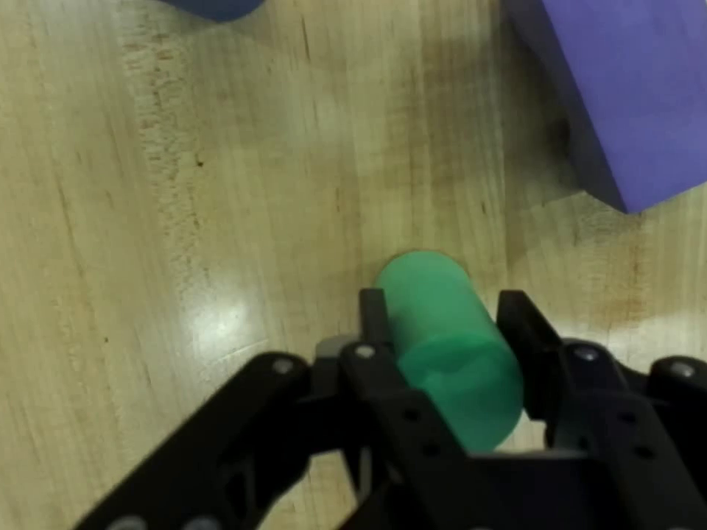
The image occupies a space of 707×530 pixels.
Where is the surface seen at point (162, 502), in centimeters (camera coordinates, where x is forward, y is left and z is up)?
(8.0, 2.8, -3.5)

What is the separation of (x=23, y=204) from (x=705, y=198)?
0.26m

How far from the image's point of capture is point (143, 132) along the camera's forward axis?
0.20 meters

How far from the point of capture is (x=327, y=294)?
0.22m

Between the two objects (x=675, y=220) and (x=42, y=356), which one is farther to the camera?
(x=42, y=356)

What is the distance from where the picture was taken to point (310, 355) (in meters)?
0.23

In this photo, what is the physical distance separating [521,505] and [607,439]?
0.064 ft

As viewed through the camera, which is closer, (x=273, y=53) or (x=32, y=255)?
(x=273, y=53)

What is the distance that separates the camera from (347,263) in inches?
8.45

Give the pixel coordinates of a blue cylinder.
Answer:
(213,6)

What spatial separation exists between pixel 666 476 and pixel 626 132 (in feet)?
0.35

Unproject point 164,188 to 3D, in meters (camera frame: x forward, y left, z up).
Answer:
(0.210, 0.074, 0.030)

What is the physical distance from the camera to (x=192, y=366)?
23.4 cm

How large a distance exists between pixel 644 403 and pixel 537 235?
11.3 cm

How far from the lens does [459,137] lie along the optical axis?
197 mm

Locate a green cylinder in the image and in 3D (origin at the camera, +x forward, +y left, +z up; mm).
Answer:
(464, 368), at (142, -29, -27)

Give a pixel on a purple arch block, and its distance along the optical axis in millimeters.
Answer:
[655, 88], 150 millimeters

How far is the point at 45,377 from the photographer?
0.24 meters

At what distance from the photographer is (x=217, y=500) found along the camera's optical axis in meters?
0.08

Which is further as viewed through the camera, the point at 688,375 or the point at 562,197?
the point at 562,197
